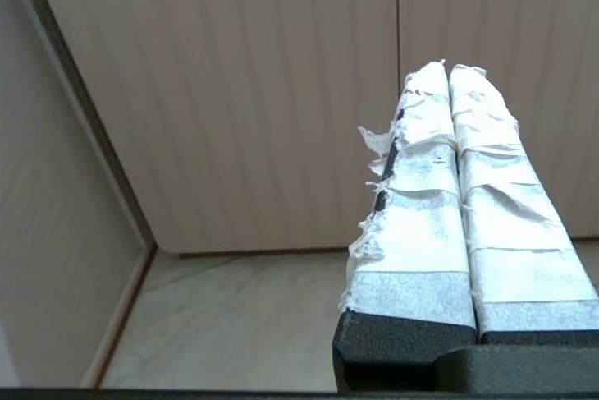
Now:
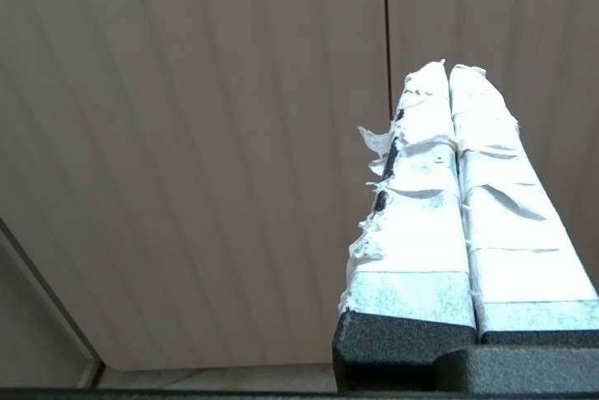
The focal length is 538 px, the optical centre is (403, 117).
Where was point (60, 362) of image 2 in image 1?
[123, 248]
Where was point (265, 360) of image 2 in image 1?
[290, 243]
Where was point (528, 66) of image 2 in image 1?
out of view
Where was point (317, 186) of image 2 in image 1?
[339, 73]
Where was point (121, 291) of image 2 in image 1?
[179, 172]
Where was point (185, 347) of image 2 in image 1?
[226, 229]
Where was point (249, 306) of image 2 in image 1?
[280, 188]
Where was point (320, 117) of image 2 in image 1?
[344, 12]
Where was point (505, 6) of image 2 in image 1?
out of view
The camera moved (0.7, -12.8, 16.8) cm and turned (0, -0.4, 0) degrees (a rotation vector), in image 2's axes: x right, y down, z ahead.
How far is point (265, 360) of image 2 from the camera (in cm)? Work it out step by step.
Same point in image 1: (290, 243)
Lens distortion: small
Without the rotation = (290, 243) rotated by (0, 0.4, 0) degrees = (294, 243)
Shift in y = 243 - 360 = -117 px
Pixels from centre = 243 - 117 = 126 px
Depth = (focal length * move down - pixels from centre * move ahead) / shift = (538 * (-12.8) - 126 * 16.8) / (-117) = (-6886.4 - 2116.8) / (-117) = -9003.2 / (-117) = 77.0 cm
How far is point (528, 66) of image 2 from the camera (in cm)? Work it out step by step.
Same point in image 1: out of view, so can't triangulate
Depth by eye: about 46.9 cm
